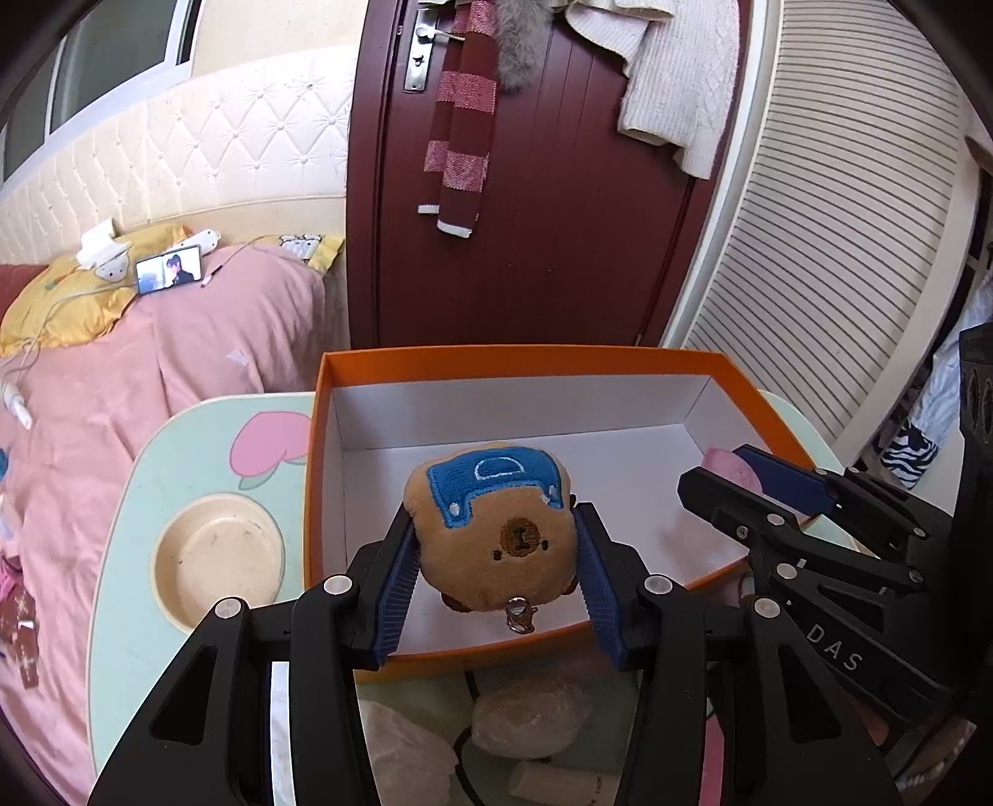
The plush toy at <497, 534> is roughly 1.7 inches across.
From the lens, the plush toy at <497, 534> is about 3.8 inches away.
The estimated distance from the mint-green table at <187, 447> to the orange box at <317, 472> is 5.4 inches.
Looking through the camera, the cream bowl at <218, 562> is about 5.8 inches away.
